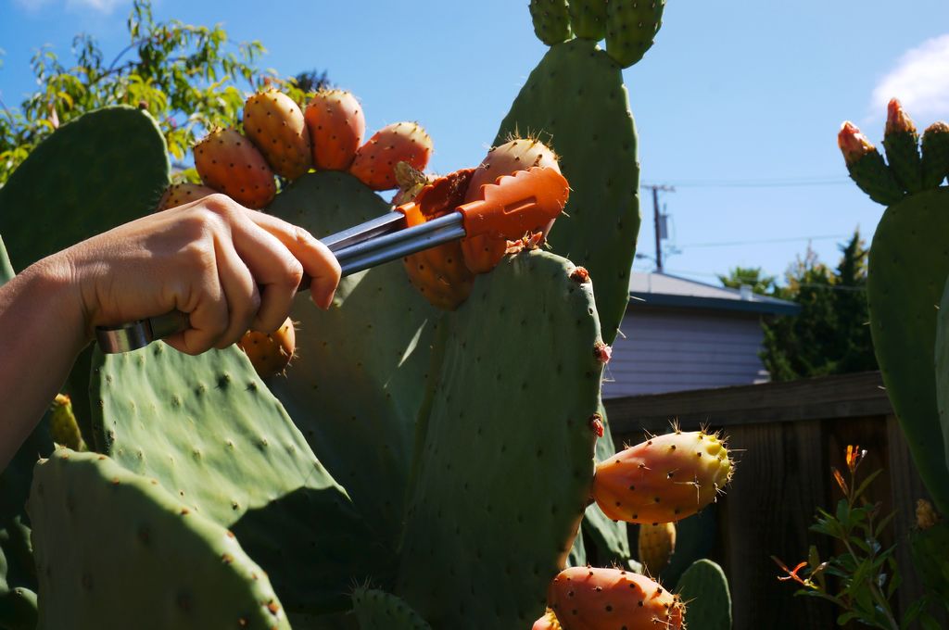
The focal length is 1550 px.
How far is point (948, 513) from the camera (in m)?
1.303
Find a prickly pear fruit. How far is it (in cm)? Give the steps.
Pixel: (663, 477)
Endpoints: (594, 498), (728, 459)
Span in the image = √((728 − 594)² + (498 − 459)²) = 140 px
Real span ≈ 8.2 cm
Depth = focal length × real span ÷ span in the image = 1550 × 8.2 ÷ 140 = 90.8 cm
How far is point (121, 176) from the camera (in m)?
1.232
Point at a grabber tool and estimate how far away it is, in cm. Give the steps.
Pixel: (399, 238)
Endpoints: (100, 341), (566, 185)
Span in the image = √((566 − 100)² + (341 − 185)²) = 491 px
Real span ≈ 27.0 cm
Depth = focal length × real span ÷ span in the image = 1550 × 27.0 ÷ 491 = 85.2 cm
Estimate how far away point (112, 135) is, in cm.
125.2
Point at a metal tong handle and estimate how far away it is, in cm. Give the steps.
Pixel: (347, 251)
Endpoints: (99, 346), (463, 218)
Span in the image = √((463 − 99)² + (346 − 218)²) = 386 px
Real span ≈ 19.6 cm
Depth = focal length × real span ÷ span in the image = 1550 × 19.6 ÷ 386 = 78.7 cm
